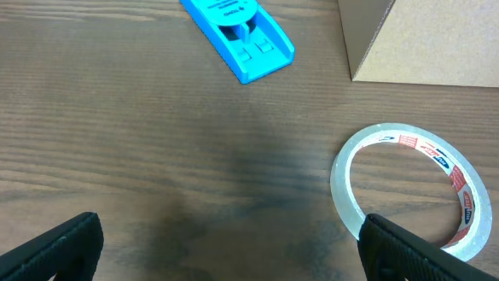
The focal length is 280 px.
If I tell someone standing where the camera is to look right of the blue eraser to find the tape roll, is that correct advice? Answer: yes
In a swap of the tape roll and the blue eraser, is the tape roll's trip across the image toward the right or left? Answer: left
